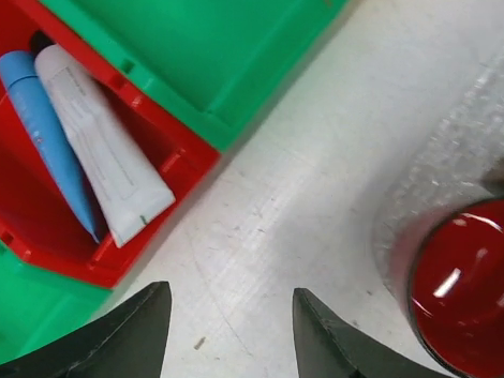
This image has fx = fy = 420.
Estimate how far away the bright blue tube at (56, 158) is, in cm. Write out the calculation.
Actual size ≈ 14.0 cm
Opposite edges: (10, 53), (91, 236)
Size in pixels = √((91 - 10)² + (236 - 53)²) = 200 px
Depth = focal length × actual size / size in pixels = 420 × 14.0 / 200 = 29.4 cm
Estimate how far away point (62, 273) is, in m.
0.263
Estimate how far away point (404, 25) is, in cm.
26.4
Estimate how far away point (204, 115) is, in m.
0.246
